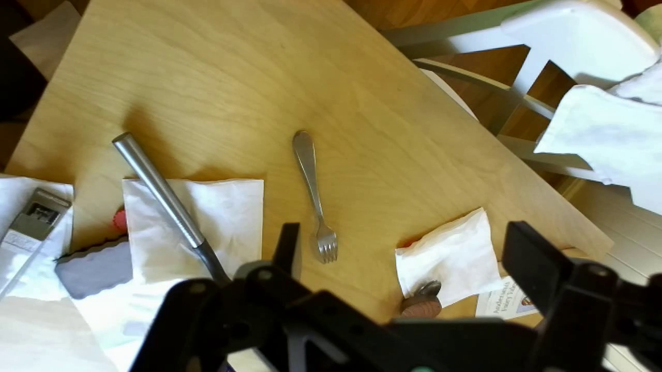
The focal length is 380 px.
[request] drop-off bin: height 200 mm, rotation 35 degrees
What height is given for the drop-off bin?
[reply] The height given for the drop-off bin is 200 mm.
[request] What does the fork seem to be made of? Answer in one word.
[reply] Metal
[request] If I'm looking through this camera, how far away is point (x=535, y=74), in centimeters? Digits only.
[reply] 54.4
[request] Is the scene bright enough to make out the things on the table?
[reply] Yes, the table is well lit and the things on it are easy to see.
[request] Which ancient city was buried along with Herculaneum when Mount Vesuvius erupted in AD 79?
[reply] Pompeii
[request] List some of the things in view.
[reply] A table, a fork, white napkins and a white chair
[request] Find the depth of the spot seen at (x=160, y=191). Measure in centimeters. Digits only.
[reply] 43.6
